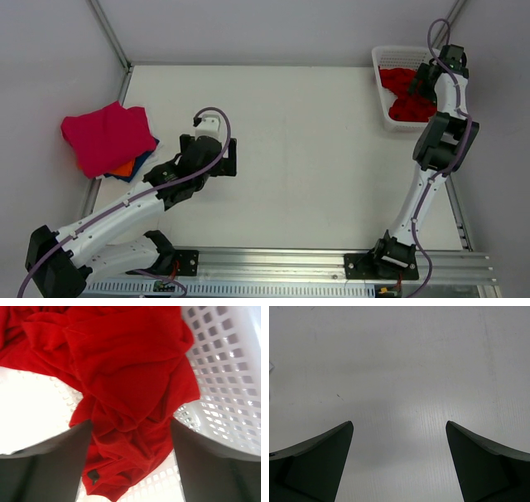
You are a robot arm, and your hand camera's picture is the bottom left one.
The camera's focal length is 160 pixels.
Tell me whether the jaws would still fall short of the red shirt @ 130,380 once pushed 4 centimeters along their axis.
no
